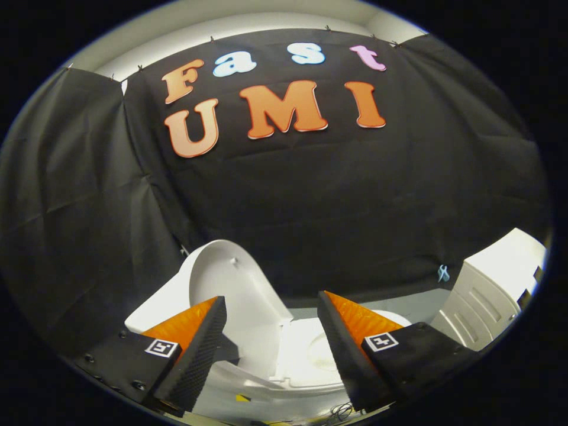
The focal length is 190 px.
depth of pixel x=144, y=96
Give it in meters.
0.765
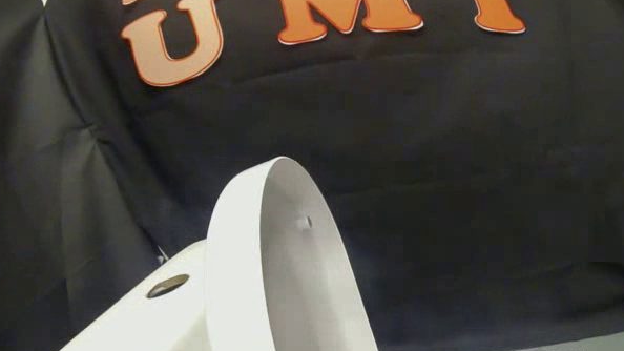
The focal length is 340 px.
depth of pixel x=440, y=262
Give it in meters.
0.913
